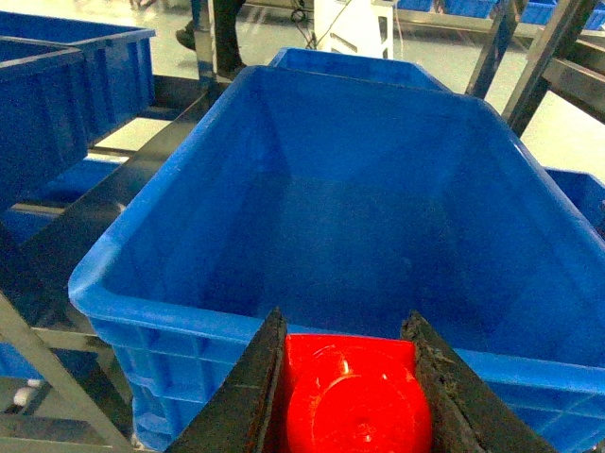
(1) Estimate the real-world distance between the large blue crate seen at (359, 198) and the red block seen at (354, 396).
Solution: Approx. 52.7cm
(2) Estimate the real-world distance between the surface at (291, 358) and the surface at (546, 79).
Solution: Approx. 97.6cm
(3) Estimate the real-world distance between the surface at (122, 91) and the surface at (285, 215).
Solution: Approx. 53.4cm
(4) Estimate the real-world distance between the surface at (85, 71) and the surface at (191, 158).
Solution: Approx. 50.0cm
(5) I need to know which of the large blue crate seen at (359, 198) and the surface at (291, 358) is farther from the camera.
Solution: The large blue crate seen at (359, 198)
